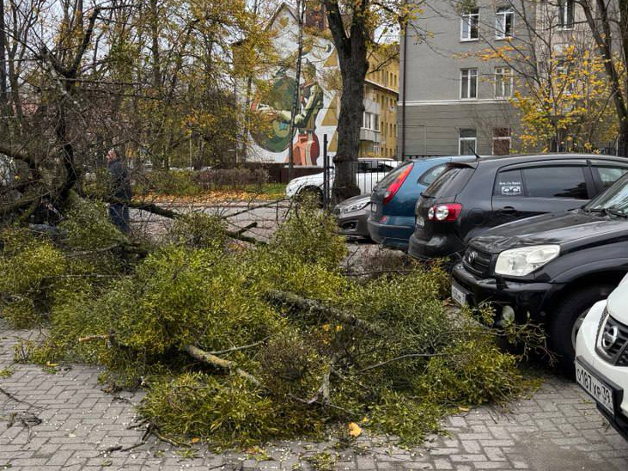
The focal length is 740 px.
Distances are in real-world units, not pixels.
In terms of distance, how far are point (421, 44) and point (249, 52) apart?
55.1 ft

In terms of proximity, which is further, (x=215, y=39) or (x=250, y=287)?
(x=215, y=39)

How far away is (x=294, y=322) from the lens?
615 centimetres

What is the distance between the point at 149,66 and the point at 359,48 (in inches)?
234

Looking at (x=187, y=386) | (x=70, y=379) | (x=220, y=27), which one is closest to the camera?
(x=187, y=386)

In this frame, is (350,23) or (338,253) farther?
(350,23)

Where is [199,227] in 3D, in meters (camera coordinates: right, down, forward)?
(-1.32, -0.09, 8.45)

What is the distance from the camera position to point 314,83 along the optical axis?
48.9m

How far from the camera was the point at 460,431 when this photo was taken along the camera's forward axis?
4.70 m

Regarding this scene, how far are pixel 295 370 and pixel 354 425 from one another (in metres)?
0.50

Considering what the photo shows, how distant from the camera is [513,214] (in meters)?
7.81

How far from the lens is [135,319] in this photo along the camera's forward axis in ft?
18.1

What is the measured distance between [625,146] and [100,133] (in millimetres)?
13933

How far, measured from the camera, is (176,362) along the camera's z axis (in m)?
5.65

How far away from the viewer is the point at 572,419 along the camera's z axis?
16.0 feet

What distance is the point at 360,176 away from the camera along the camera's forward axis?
58.8ft

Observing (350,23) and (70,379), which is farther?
(350,23)

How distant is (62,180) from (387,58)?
27.4 meters

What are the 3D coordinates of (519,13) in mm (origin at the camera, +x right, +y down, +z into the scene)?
(5807, -6294, 20895)

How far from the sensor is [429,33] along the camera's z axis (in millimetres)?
19450

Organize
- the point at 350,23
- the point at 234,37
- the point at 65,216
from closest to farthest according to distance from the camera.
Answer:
the point at 65,216 → the point at 350,23 → the point at 234,37

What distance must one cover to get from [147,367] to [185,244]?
2.74m

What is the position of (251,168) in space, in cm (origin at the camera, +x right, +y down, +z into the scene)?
(-273, -293, 3178)
